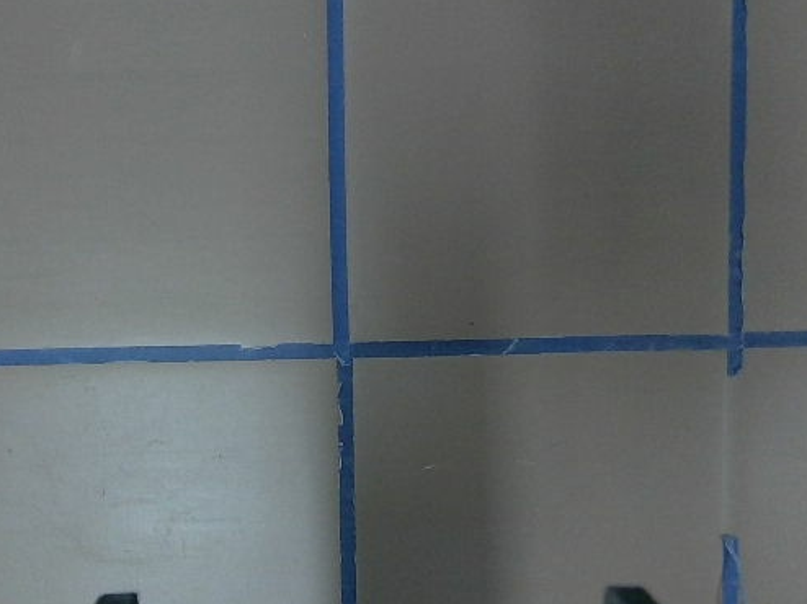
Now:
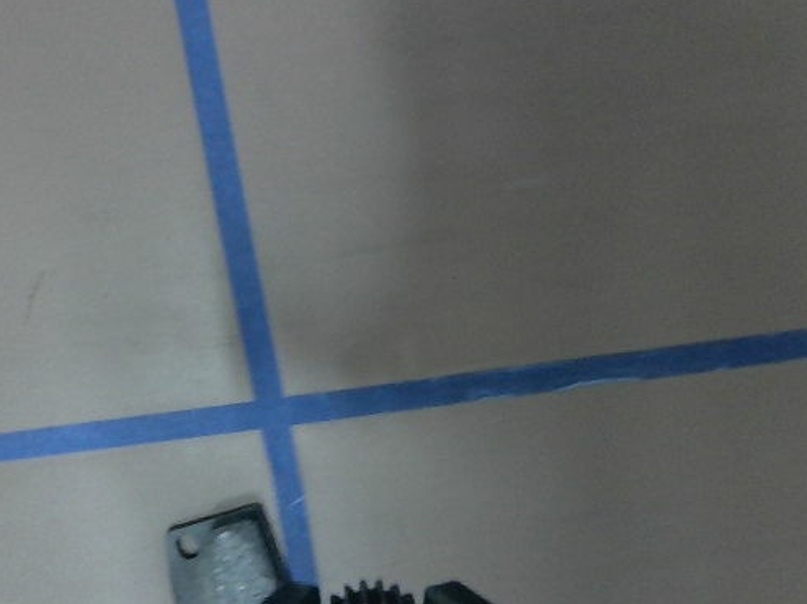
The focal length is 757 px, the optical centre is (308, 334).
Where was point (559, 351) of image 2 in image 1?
[110, 345]
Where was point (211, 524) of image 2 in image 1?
out of view
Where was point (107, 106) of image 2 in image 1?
out of view
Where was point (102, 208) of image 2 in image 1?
out of view
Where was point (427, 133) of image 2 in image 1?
[51, 223]
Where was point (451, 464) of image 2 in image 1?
[48, 399]
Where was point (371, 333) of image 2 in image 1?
[12, 323]
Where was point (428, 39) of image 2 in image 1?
[56, 178]
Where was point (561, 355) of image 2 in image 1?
[110, 346]
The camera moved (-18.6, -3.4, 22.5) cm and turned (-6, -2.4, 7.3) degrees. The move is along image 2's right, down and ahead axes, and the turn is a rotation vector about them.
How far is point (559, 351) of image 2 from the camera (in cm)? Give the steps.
In image 1: (110, 345)
Lens distortion: small
Without the rotation = (110, 345) rotated by (6, 2.4, -7.3) degrees = (141, 289)
Parallax in x = 141 - 559 = -418 px
Pixels from centre = 141 - 308 = -167 px
Depth = (focal length × move right - pixels from centre × move ahead) / parallax = (757 × (-18.6) - (-167) × 22.5) / (-418) = (-14080.2 - (-3757.5)) / (-418) = -10322.7 / (-418) = 24.7 cm
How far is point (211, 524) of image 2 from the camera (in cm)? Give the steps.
In image 1: out of view, so can't triangulate
Depth by eye ≈ 25.3 cm
